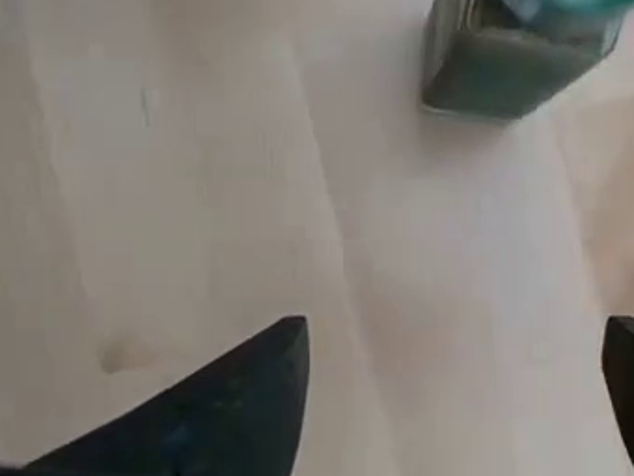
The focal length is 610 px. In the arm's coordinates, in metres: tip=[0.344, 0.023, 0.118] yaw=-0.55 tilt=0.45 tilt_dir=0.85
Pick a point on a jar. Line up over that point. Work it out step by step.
Jar: pixel (554, 4)
Where the gripper would land: (401, 324)
Offset right in the image: about 0.025 m
Offset up in the image: about 0.075 m
Image right, in the arm's axes = (cos(yaw), sin(yaw)) = (cos(-0.55), sin(-0.55)) = (0.853, -0.523)
Image up, in the arm's axes = (-sin(yaw), cos(yaw)) = (0.523, 0.853)
Move = offset right * image right + offset up * image up = 0.025 * (0.853, -0.523) + 0.075 * (0.523, 0.853) = (0.061, 0.051) m
New position = tip + move = (0.344, 0.023) + (0.061, 0.051) = (0.405, 0.074) m
Length of the move = sqrt(0.061^2 + 0.051^2) = 0.080 m
Lined up before the move (within 0.02 m)? 0.080 >= 0.02, so no
